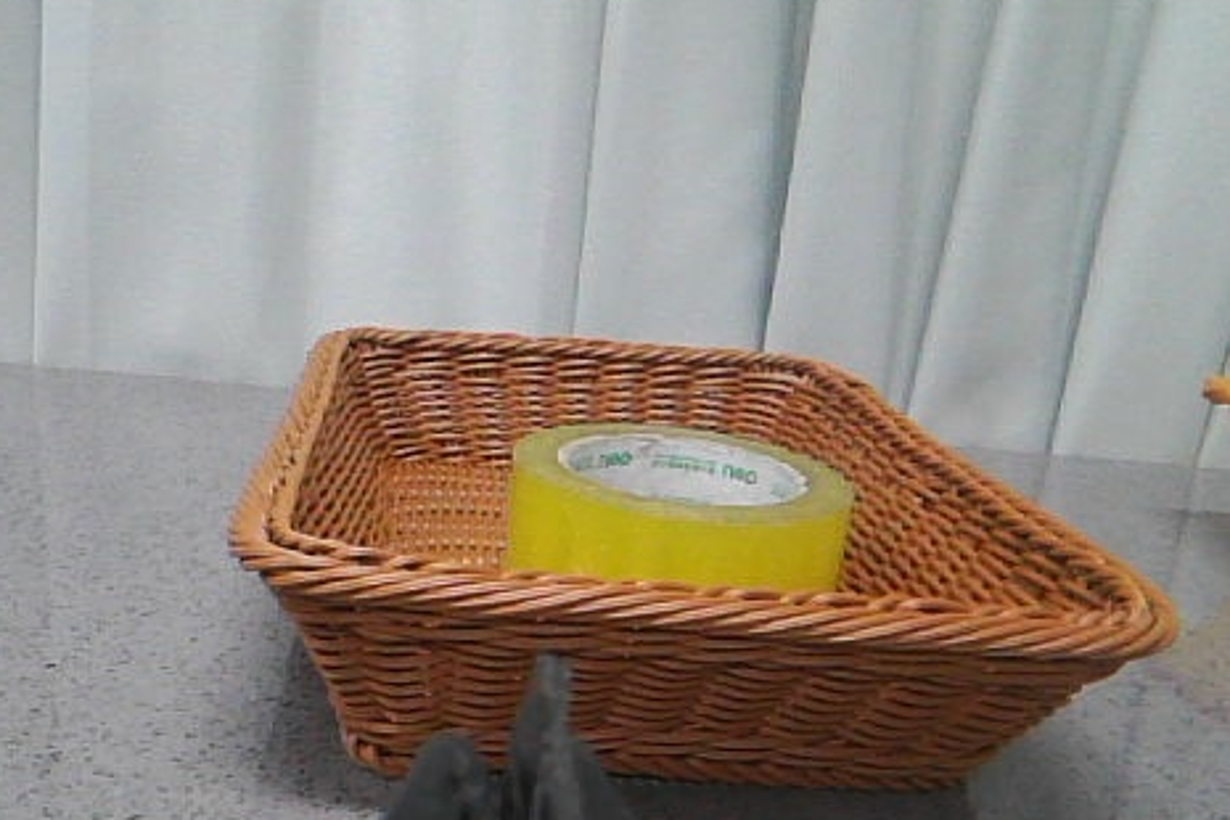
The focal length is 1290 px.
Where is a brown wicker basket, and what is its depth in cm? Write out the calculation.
Pixel: (977, 609)
Endpoints: (233, 545), (1134, 575)
Size in pixels = sqrt((1134 - 233)^2 + (575 - 545)^2) = 901 px
Actual size: about 23.7 cm
Distance from the camera = focal length * actual size / size in pixels = 1290 * 23.7 / 901 = 33.9 cm
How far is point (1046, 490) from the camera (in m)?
0.719
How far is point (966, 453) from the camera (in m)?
0.791
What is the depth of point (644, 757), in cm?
34.6
